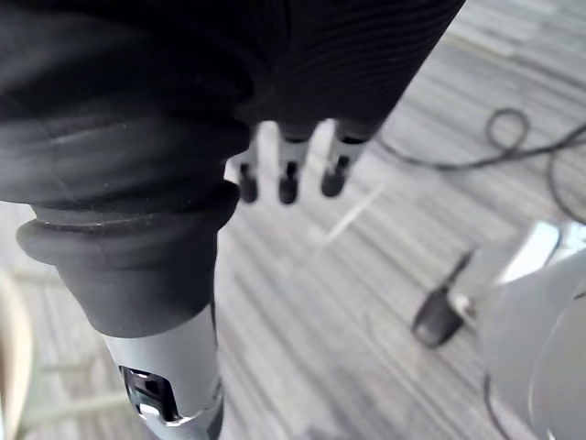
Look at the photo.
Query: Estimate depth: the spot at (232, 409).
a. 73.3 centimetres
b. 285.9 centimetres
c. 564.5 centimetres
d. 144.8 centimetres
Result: a. 73.3 centimetres
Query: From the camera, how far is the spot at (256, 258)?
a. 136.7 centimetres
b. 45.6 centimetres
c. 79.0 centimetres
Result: c. 79.0 centimetres
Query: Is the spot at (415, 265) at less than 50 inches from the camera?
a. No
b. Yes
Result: b. Yes
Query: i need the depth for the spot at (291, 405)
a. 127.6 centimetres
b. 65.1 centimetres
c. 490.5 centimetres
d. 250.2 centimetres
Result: b. 65.1 centimetres
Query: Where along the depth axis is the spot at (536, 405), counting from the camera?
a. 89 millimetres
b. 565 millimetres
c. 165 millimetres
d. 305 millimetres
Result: c. 165 millimetres
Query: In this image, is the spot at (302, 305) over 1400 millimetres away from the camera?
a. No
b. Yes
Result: a. No
